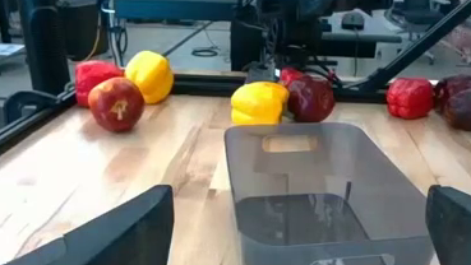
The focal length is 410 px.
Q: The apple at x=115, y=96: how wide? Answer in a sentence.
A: The estimated width of the apple at x=115, y=96 is 2.8 inches.
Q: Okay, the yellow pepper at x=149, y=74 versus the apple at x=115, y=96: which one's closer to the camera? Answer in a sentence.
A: Of the yellow pepper at x=149, y=74 and the apple at x=115, y=96, the one in front from the camera's view is the apple.
